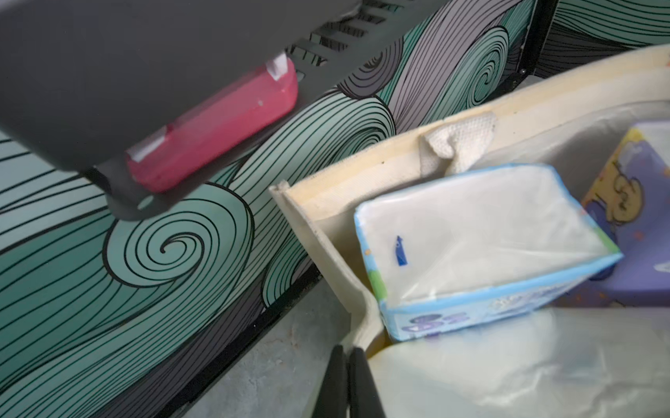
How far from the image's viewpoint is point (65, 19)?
63 mm

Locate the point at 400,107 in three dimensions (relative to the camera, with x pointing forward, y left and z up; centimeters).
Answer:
(41.3, -10.4, 15.1)

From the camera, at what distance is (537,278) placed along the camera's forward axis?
10.9 cm

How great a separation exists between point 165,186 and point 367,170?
0.331ft

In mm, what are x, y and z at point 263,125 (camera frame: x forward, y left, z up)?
(106, 28, 31)

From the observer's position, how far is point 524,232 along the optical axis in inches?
4.66

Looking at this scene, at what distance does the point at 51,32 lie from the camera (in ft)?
0.20

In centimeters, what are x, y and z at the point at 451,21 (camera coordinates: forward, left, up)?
(38.6, -17.6, 26.4)

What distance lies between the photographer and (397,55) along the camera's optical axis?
35.4cm

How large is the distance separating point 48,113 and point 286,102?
2.64 inches

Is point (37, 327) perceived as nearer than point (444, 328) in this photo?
No

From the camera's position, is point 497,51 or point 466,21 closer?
point 466,21

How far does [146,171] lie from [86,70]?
0.03 meters

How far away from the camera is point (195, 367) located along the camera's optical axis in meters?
0.40

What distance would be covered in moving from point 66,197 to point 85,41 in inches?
8.01

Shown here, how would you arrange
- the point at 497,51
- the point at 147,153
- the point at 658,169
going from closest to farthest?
the point at 147,153, the point at 658,169, the point at 497,51

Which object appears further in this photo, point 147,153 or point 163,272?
point 163,272

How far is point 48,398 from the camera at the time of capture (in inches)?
11.09

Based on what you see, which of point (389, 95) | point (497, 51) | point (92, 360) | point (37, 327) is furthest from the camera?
point (497, 51)

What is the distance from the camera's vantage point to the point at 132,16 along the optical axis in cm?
6.9

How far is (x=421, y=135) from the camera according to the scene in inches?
5.90

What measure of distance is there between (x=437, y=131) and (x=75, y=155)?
15.0cm

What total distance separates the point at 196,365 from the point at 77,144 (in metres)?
0.42
